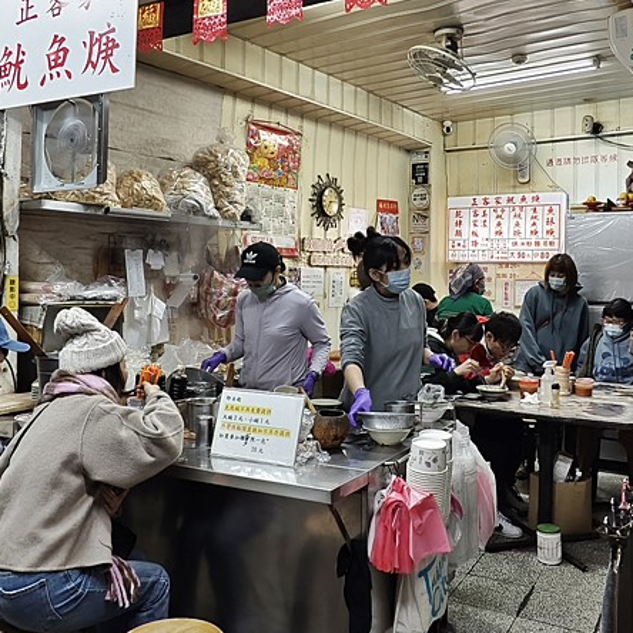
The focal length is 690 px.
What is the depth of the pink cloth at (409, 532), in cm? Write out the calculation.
Edge pixels: (398, 477), (398, 574)
Actual size ≈ 36.5 cm
Size in the image = 574 - 477 = 97 px
Distance = focal length × actual size / size in the image = 690 × 36.5 / 97 = 259.6 cm
